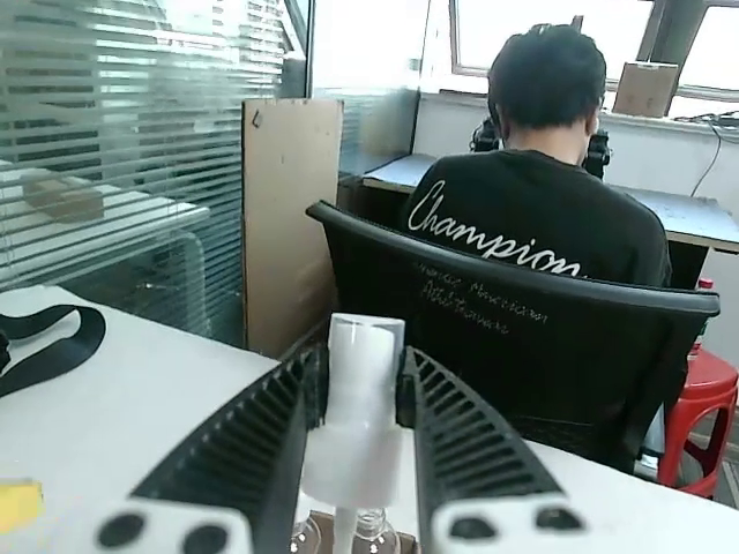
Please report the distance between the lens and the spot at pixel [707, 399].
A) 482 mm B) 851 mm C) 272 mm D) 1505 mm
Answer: D) 1505 mm
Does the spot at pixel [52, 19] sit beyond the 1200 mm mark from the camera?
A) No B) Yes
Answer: A) No
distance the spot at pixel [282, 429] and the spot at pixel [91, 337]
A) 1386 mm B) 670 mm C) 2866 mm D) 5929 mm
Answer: B) 670 mm
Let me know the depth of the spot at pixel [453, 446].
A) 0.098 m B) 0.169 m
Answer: A) 0.098 m
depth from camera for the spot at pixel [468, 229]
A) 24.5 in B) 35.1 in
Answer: B) 35.1 in
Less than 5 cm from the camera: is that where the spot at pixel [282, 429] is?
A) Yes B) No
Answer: B) No
